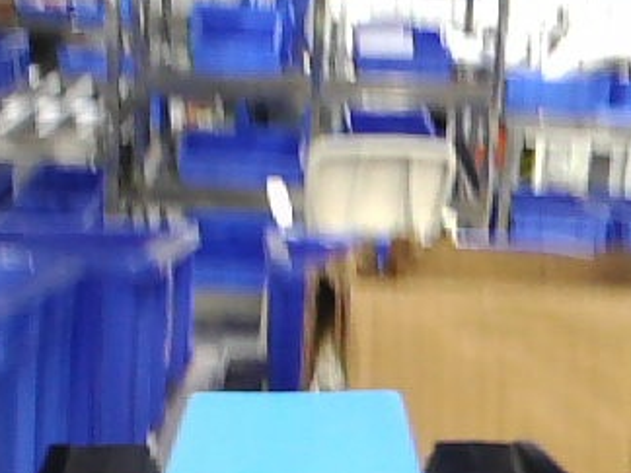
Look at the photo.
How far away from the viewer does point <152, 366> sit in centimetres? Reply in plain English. Looks like 75.7 cm.
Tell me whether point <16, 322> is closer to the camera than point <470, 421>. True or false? false
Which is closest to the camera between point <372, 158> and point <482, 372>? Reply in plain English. The nearer one is point <482, 372>.
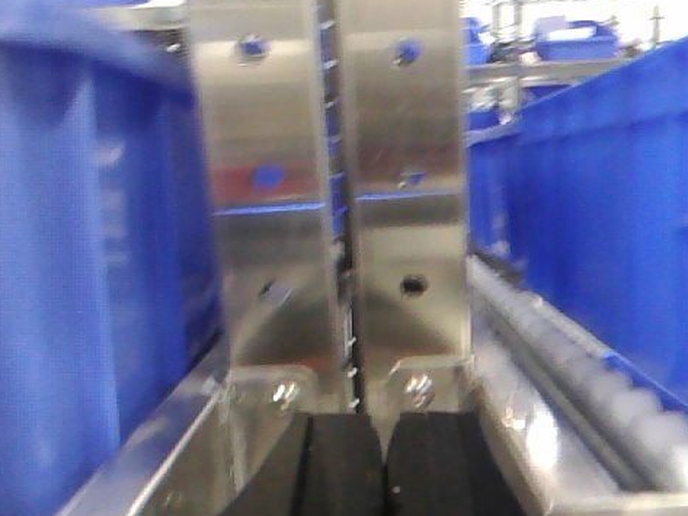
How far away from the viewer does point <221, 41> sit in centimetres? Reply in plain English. Looks like 27.9 cm.
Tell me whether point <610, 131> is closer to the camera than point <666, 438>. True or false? false
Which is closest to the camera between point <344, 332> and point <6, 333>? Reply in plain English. The nearer one is point <6, 333>.
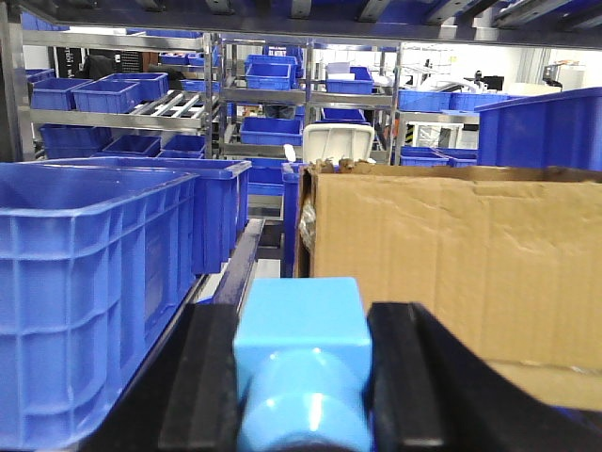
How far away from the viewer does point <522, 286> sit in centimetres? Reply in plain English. Looks like 39.6 cm.
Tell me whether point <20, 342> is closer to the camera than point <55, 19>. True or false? true
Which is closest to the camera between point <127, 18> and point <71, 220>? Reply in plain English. The nearer one is point <71, 220>.
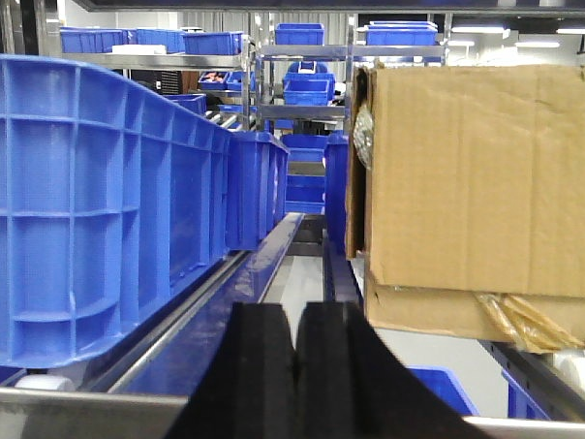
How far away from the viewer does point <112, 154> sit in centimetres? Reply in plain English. Looks like 28.2 cm.
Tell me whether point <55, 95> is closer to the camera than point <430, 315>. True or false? true
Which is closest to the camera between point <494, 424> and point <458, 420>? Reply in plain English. The nearer one is point <458, 420>.
